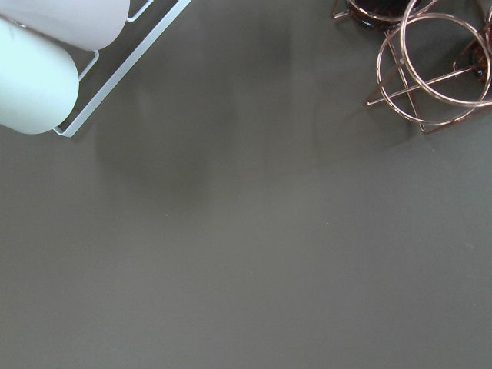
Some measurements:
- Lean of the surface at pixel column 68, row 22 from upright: 12°
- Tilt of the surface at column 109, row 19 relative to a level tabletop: 71°
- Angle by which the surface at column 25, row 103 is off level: 72°
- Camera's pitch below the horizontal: 84°
